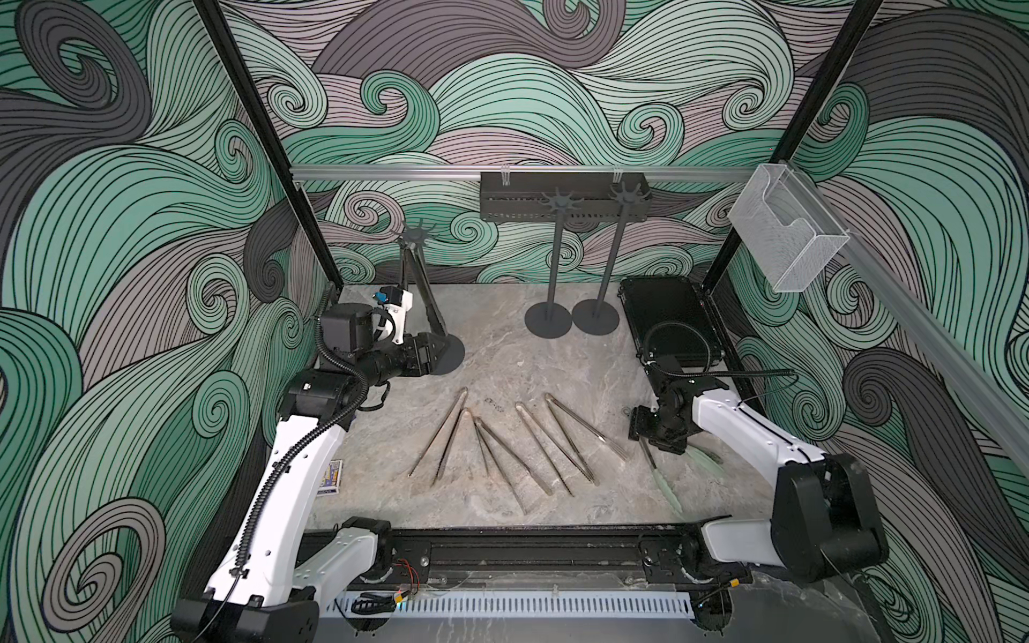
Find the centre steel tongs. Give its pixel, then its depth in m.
(496, 451), 0.896 m
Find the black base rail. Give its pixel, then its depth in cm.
(670, 553), 75.5 cm
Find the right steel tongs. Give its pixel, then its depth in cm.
(522, 420), 94.2 cm
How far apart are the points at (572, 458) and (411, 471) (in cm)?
36.2
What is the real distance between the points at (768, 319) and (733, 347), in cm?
16.2
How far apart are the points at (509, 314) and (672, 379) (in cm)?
55.6
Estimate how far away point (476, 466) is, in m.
0.871
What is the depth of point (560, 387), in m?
1.006
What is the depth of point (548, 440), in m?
0.917
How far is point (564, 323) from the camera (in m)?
1.141
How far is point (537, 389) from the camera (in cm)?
100.4
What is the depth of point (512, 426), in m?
0.936
